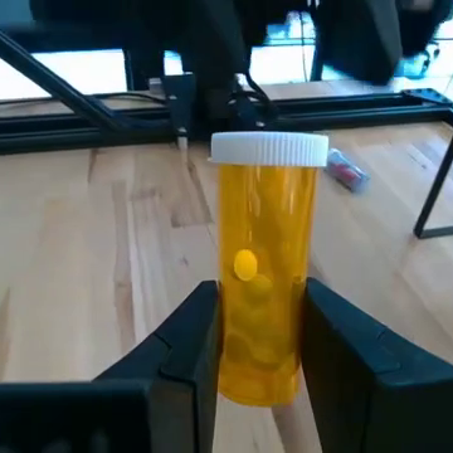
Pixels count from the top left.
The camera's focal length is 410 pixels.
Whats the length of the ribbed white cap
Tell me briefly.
Around 2.6 centimetres, longest side.
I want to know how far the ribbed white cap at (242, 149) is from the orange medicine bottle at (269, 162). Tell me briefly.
Somewhere around 0.7 centimetres.
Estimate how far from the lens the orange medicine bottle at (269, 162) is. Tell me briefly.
8.8 centimetres.
